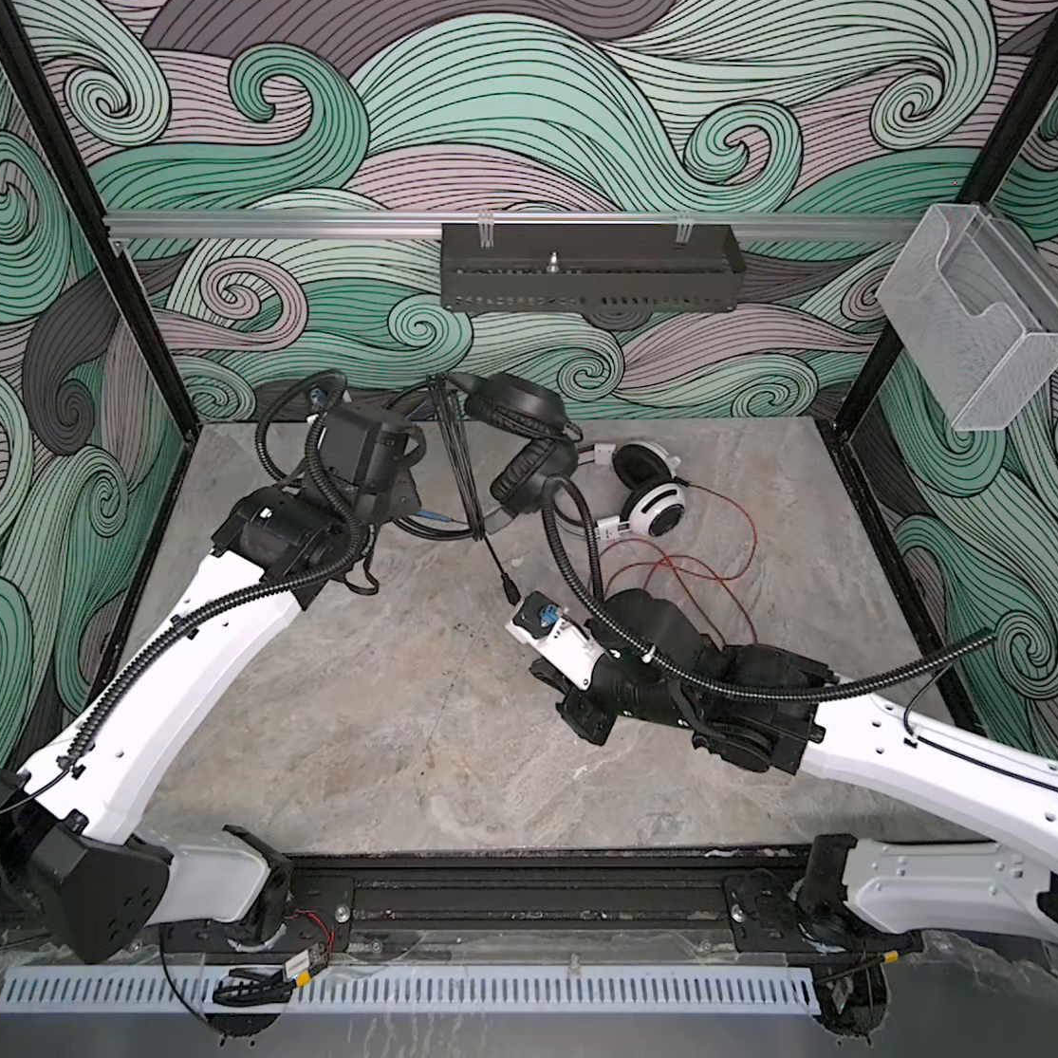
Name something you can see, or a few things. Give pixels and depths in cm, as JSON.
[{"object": "white slotted cable duct", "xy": [96, 994], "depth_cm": 70.2}, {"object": "black base rail", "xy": [770, 890], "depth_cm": 76.2}]
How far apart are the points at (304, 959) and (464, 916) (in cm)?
17.1
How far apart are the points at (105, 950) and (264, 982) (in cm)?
38.8
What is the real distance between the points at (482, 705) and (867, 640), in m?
0.555
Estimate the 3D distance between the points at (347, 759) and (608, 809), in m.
0.325
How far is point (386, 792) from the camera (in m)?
0.838
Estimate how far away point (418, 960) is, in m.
0.723
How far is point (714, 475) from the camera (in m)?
1.183
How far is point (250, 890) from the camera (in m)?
0.622
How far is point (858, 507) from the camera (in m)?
1.163
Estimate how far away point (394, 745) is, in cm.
87.3
